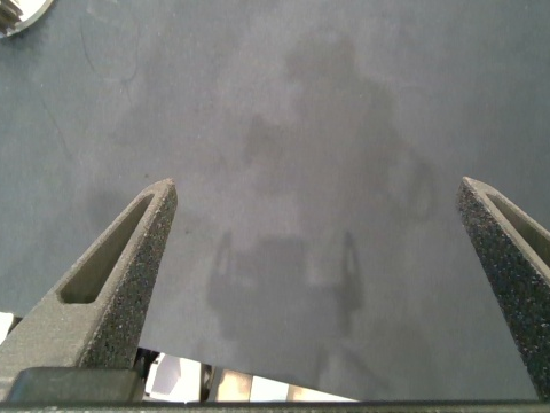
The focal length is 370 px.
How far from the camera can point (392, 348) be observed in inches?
12.38

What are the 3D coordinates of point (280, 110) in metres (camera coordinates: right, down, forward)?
(0.005, -0.083, 0.323)

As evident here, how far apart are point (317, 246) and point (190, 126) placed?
15.0cm

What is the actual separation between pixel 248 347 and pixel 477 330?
0.649 feet

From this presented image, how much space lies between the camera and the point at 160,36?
0.32m

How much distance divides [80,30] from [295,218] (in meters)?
0.25

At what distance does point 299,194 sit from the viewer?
0.32 metres

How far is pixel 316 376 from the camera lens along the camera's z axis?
31.3cm

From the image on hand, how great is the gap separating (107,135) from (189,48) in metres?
0.10

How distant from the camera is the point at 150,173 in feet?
1.04

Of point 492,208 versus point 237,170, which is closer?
point 492,208

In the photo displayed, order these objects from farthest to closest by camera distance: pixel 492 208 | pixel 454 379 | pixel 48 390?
pixel 454 379 → pixel 492 208 → pixel 48 390

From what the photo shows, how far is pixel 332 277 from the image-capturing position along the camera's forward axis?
0.32m

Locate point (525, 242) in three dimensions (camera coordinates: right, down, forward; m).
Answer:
(0.062, 0.009, 0.091)

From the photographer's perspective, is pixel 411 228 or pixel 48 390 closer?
pixel 48 390

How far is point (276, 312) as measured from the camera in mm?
315

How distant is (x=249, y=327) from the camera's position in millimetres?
314

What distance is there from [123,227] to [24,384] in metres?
0.05

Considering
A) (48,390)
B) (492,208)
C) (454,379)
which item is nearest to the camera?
(48,390)

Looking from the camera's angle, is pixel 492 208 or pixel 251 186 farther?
pixel 251 186

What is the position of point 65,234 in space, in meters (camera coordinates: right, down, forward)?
(-0.175, 0.024, 0.315)

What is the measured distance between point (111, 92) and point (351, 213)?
0.757ft

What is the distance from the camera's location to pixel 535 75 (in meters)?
0.33
